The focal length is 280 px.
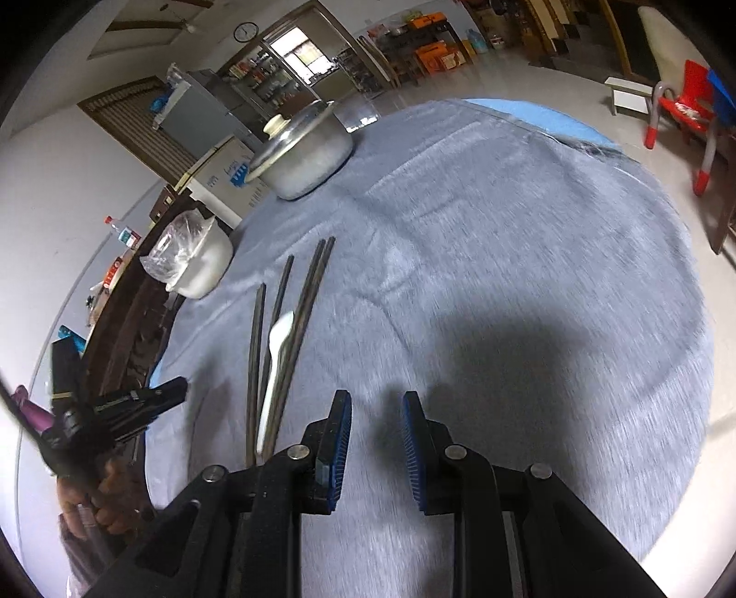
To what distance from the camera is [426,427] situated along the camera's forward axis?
0.309 feet

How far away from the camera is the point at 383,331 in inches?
8.08

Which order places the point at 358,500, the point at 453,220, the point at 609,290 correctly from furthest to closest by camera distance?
the point at 453,220
the point at 358,500
the point at 609,290

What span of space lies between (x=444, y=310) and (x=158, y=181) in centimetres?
277.7

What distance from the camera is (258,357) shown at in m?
0.286

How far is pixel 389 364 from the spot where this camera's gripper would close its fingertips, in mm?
61

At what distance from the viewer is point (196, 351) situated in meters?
0.412

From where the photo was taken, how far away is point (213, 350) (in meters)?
0.369

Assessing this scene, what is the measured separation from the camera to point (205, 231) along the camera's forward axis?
0.461 metres

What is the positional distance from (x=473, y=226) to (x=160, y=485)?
1.828ft

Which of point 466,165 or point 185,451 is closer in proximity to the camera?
point 466,165

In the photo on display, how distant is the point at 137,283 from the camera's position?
0.545 m

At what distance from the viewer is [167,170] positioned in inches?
71.80

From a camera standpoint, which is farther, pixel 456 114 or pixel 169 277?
pixel 169 277

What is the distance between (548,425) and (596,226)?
0.138 metres

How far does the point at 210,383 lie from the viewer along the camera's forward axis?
329mm

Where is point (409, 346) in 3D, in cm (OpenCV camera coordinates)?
(2.4, 1.4, 18.7)

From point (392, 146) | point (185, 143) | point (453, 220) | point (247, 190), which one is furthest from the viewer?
point (185, 143)

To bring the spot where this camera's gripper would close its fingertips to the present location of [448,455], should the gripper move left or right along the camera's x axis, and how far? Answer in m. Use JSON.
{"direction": "right", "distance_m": 0.022}

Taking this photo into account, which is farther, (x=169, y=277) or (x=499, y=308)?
(x=169, y=277)

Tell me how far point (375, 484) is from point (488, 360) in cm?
10.0

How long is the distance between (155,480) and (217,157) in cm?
212.3

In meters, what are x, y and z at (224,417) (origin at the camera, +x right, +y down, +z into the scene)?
(-0.167, 0.104, 0.274)

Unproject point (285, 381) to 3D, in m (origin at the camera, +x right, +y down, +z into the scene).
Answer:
(-0.078, 0.051, 0.240)

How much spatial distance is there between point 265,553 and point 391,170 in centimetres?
37.6

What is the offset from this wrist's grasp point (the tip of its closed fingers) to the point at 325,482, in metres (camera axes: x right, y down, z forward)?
(-0.015, 0.009, -0.057)

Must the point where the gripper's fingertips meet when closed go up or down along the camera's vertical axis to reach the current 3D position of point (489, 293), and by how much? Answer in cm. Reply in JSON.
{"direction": "up", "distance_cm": 5.6}
